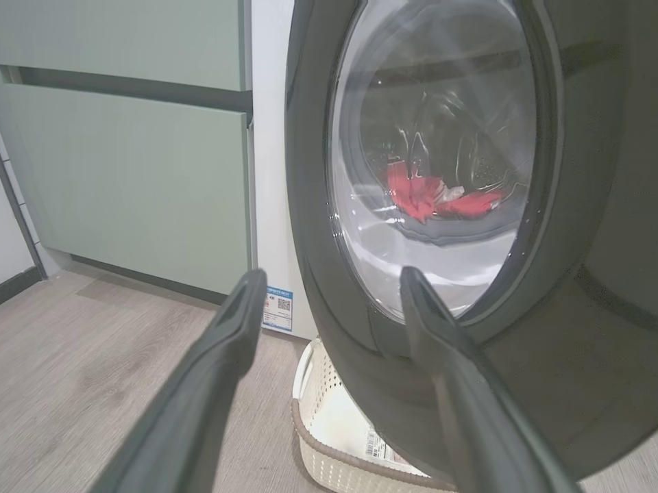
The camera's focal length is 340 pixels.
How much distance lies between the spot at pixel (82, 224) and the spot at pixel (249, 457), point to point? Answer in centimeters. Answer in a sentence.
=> The spot at pixel (82, 224) and the spot at pixel (249, 457) are 63.6cm apart.
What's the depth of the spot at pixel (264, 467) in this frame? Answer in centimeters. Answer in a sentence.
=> The distance between the lens and the spot at pixel (264, 467) is 53.3cm.
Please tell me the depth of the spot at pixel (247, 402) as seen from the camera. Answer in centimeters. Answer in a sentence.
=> The spot at pixel (247, 402) has a depth from the camera of 63.3cm.
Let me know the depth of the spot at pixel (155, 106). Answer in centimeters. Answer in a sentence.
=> The camera depth at the spot at pixel (155, 106) is 58.5cm.
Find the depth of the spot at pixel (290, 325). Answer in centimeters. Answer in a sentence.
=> From the viewpoint of this photo, the spot at pixel (290, 325) is 73.0cm away.
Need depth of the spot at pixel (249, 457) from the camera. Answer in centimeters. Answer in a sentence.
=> The spot at pixel (249, 457) is at a depth of 54.5cm.
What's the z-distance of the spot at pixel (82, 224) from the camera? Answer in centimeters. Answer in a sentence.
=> The distance between the lens and the spot at pixel (82, 224) is 78.5cm.
